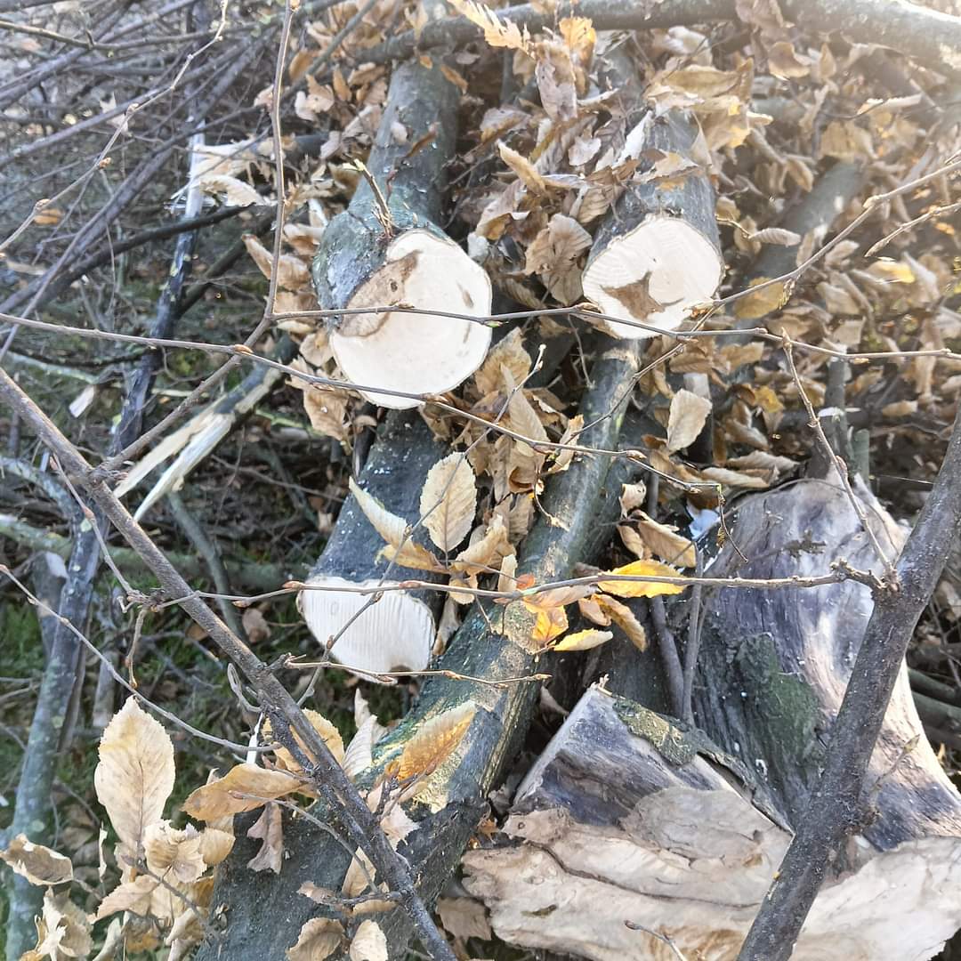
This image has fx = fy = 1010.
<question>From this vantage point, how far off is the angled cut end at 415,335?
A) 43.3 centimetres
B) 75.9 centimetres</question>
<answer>B)</answer>
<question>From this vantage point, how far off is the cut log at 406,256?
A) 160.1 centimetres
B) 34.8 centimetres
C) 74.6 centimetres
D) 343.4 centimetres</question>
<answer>C)</answer>
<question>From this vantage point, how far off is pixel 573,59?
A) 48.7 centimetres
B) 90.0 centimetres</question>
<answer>B)</answer>
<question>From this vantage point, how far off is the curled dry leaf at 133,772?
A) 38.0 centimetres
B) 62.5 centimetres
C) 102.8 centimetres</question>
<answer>B)</answer>
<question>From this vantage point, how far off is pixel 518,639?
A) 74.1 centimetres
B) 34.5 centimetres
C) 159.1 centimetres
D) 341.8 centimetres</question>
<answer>A)</answer>
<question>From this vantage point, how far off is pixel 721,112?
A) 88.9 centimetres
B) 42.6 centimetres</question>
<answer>A)</answer>
